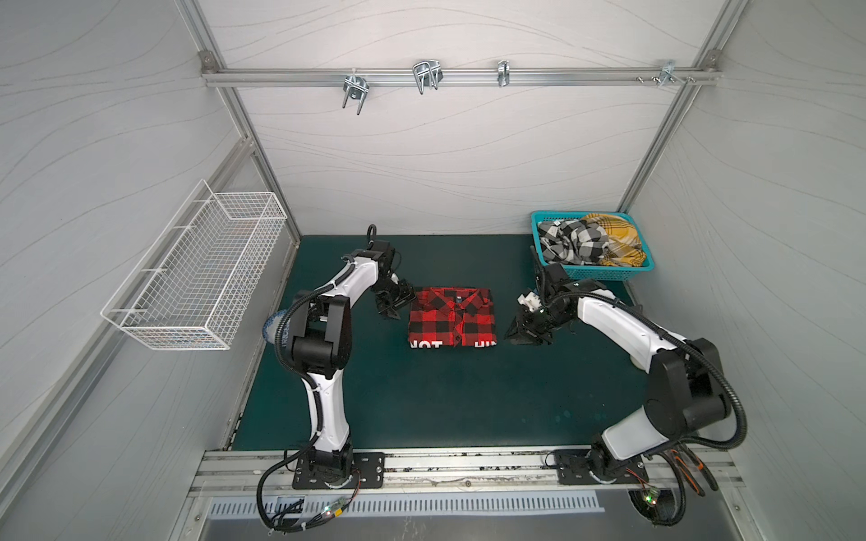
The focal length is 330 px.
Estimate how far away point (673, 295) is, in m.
0.923
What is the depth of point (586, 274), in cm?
107.5
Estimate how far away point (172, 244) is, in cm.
66.4
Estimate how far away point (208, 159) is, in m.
0.810
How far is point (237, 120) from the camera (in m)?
0.907
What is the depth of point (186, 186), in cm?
73.8
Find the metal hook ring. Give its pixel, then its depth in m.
(504, 80), 0.805 m
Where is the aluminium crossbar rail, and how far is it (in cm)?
(632, 76), 81.9 cm
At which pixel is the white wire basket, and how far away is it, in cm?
(198, 285), 70.2 cm
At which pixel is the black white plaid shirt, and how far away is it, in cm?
(591, 240), 106.5 cm
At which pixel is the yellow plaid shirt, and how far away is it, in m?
(624, 247), 1.070 m
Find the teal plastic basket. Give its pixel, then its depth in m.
(591, 245), 1.053 m
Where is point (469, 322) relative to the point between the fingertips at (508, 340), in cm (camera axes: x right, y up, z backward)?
-9.2, 2.8, -10.6
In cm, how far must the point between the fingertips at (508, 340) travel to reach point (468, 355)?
14.7
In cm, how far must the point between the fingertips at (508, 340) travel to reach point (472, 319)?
15.2
